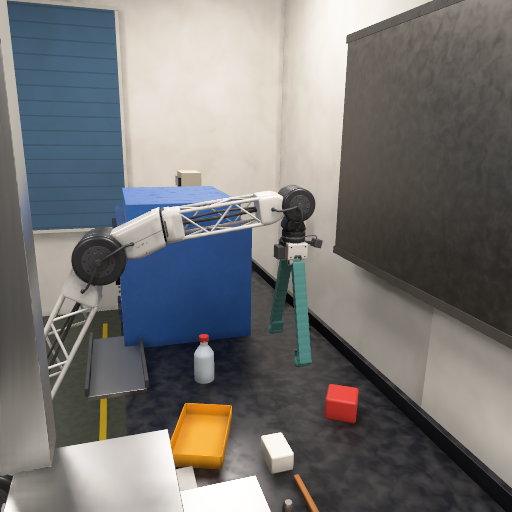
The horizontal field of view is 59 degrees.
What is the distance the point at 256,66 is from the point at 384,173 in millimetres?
2341

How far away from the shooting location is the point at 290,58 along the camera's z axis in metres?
4.24

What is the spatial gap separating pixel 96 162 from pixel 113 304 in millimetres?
1393

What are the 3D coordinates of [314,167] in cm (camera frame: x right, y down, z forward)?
(50.0, -75.6, 388.3)

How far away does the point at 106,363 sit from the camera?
5.249 feet

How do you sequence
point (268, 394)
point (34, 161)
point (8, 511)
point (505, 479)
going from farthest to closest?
1. point (34, 161)
2. point (505, 479)
3. point (268, 394)
4. point (8, 511)

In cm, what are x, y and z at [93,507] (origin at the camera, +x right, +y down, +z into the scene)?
(-27.9, 43.2, 78.1)

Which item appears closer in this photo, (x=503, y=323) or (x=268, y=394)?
(x=268, y=394)

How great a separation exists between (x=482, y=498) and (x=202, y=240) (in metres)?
1.16

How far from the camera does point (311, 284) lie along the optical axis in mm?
4098

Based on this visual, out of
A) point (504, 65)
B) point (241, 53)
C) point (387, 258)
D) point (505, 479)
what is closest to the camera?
point (504, 65)

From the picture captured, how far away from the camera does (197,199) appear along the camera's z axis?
1.79m

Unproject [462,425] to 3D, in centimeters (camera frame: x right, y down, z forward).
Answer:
(102.0, 83.7, 224.4)

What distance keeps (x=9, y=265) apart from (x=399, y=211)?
6.859ft

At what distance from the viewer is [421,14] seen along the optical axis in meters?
2.19

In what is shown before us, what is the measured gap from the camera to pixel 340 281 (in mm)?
3558

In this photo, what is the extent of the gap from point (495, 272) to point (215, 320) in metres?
1.16

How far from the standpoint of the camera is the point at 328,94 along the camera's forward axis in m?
3.56

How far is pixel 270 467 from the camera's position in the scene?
1.11 m

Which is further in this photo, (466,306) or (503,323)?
(466,306)

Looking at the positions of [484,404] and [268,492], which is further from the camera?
[484,404]

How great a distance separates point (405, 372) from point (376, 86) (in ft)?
5.63

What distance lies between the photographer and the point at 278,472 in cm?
111.5
